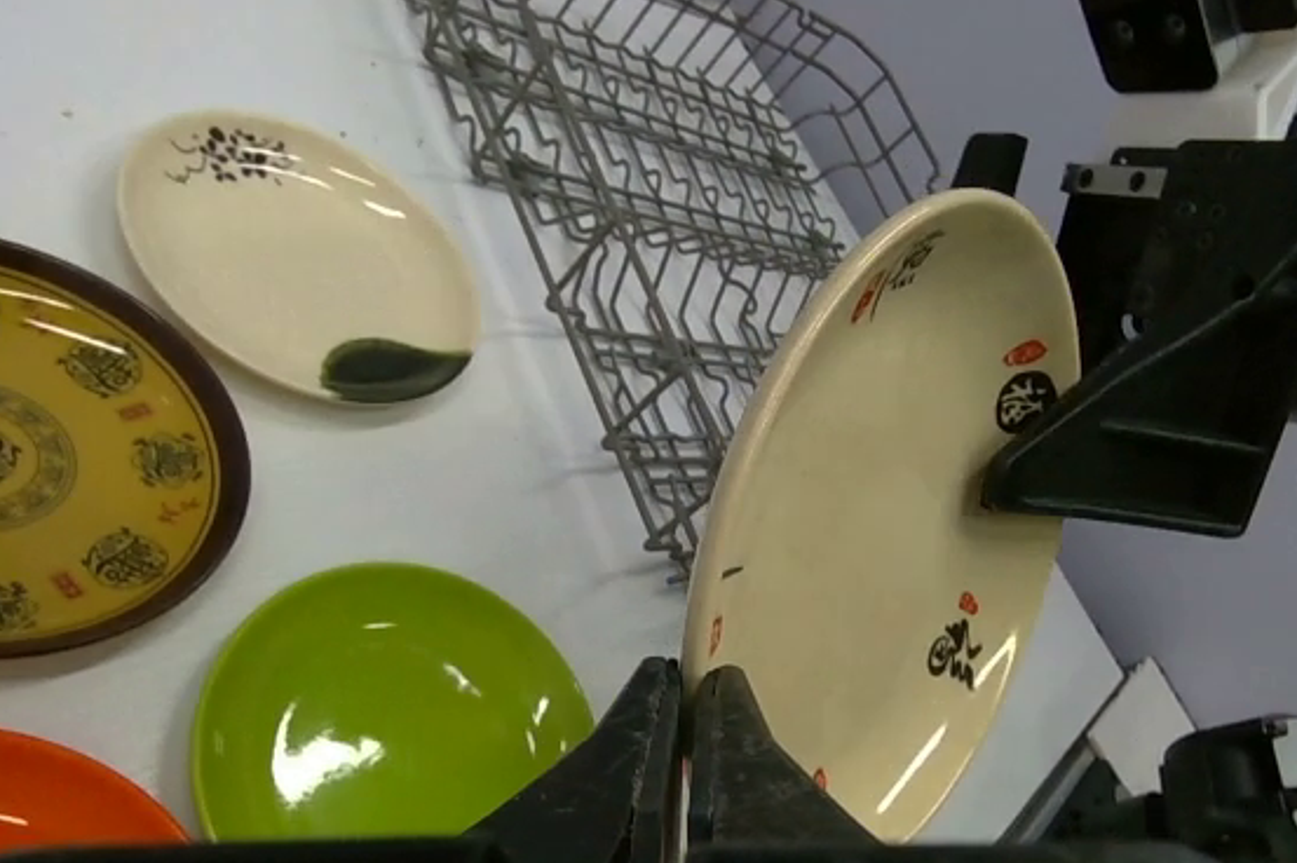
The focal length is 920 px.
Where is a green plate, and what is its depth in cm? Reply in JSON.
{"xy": [383, 700], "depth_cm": 33.5}
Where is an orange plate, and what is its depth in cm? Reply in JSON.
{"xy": [38, 793], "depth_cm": 25.0}
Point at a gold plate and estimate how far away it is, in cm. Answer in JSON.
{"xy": [111, 460], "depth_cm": 30.8}
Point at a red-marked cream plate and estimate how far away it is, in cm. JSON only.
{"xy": [873, 601], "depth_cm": 20.5}
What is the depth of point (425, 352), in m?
0.418
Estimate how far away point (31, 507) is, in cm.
28.5
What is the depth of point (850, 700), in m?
0.207
